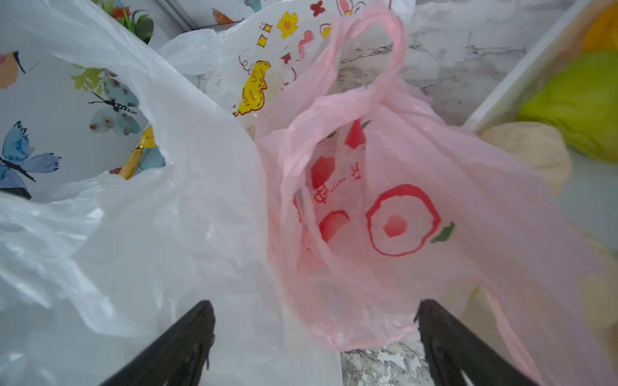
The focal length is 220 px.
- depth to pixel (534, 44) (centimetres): 25.4
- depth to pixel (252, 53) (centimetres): 35.9
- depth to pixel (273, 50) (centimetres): 33.3
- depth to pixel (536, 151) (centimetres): 16.7
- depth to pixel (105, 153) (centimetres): 52.2
